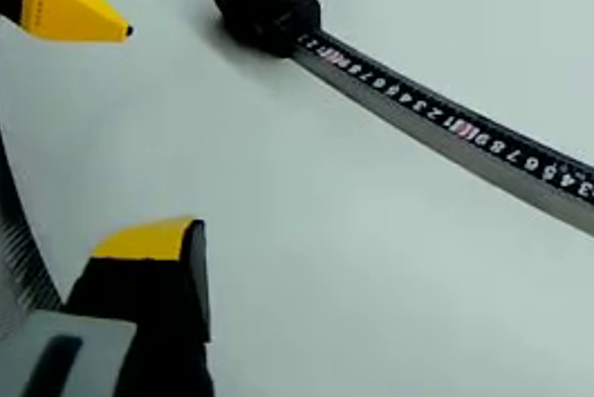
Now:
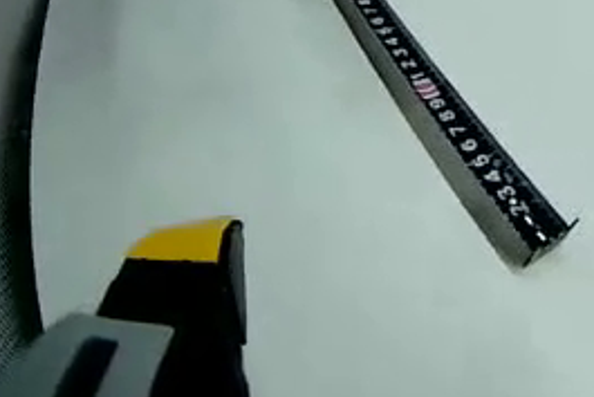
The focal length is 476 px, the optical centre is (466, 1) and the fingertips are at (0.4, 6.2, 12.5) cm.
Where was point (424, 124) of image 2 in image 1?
[482, 163]
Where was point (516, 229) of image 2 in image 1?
out of view
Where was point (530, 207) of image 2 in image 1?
out of view
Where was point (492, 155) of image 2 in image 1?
[556, 164]
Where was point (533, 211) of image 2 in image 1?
out of view
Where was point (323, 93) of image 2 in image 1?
[352, 163]
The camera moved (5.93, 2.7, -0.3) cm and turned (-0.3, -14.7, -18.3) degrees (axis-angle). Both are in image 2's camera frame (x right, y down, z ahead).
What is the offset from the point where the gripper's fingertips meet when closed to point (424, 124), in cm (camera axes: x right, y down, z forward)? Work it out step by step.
Match in image 1: (482, 163)
Lens distortion: small
With the camera's turn undone = (482, 163) rotated by (0.3, 14.7, 18.3) degrees = (552, 181)
Disparity in x = 552 - 424 = 128 px
Pixels from centre = 552 - 466 = 86 px
Depth = (focal length * move right - pixels from centre * move ahead) / disparity = (476 * 5.93 - 86 * (-0.3)) / 128 = (2822.68 - (-25.8)) / 128 = 2848.48 / 128 = 22.3 cm
Right of the camera = (x - centre x) * depth / focal length = (424 - 466) * 22.3 / 476 = -2.0 cm
Down from the camera = (y - centre y) * depth / focal length = (124 - 1) * 22.3 / 476 = 5.8 cm
From the fingertips = (right, down, depth) - fingertips = (-2.0, 5.8, 22.3) - (0.4, 6.2, 12.5) = (-2.4, -0.4, 9.8) cm
Would closing now pinch that exact spot? no
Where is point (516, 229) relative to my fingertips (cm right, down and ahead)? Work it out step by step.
Match in image 1: out of view, so can't triangulate
Depth ~ 18.2 cm
Right of the camera ~ 2.1 cm
Down from the camera ~ 9.6 cm
From the fingertips = (right, down, depth) - fingertips = (2.1, 9.6, 18.2) - (0.4, 6.2, 12.5) = (1.7, 3.4, 5.7) cm
Would closing now pinch that exact spot? no
